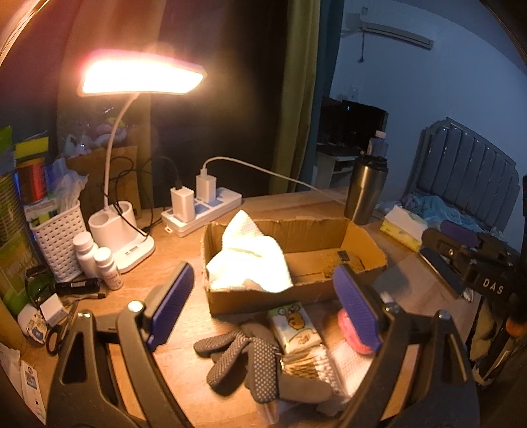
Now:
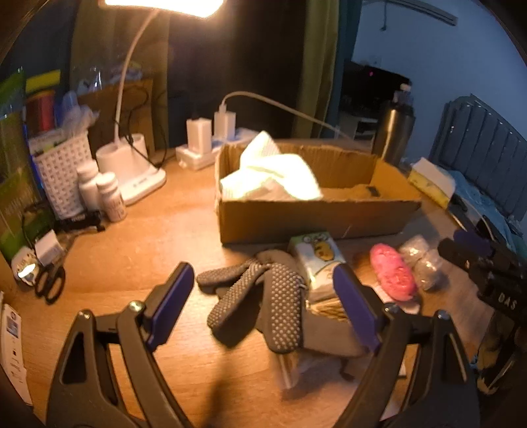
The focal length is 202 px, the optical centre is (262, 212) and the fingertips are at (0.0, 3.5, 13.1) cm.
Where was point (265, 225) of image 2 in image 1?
[246, 303]
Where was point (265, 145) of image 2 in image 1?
[244, 223]
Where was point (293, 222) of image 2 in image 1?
[269, 298]
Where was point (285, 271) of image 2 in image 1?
[264, 345]
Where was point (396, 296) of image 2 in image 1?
[359, 351]
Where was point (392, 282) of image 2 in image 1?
[355, 341]
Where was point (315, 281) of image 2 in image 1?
[289, 346]
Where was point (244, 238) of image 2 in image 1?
[230, 310]
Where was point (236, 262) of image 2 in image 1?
[224, 331]
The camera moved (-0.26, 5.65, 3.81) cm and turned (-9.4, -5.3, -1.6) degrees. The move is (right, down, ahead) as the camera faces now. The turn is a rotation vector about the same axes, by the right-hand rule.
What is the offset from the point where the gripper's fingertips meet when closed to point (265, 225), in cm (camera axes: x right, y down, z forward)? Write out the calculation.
Same point in image 1: (246, 303)
Lens distortion: too large to triangulate
Estimated depth ≈ 19.6 cm
Right of the camera = (x - centre x) · depth / focal length = (265 - 262) · 19.6 / 202 = 0.3 cm
Down from the camera = (y - centre y) · depth / focal length = (225 - 212) · 19.6 / 202 = 1.3 cm
Offset = (right, down, depth) - fingertips = (0.3, 1.3, 19.6) - (0.0, 3.5, 13.1) = (0.3, -2.2, 6.5) cm
Between the fingers? no
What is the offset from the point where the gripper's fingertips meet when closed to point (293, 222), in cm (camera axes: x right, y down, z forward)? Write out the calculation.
Same point in image 1: (269, 298)
Lens distortion: too large to triangulate
Estimated depth ≈ 19.7 cm
Right of the camera = (x - centre x) · depth / focal length = (293 - 262) · 19.7 / 202 = 3.0 cm
Down from the camera = (y - centre y) · depth / focal length = (222 - 212) · 19.7 / 202 = 1.0 cm
Offset = (right, down, depth) - fingertips = (3.0, 1.0, 19.7) - (0.0, 3.5, 13.1) = (3.0, -2.5, 6.6) cm
Between the fingers? no
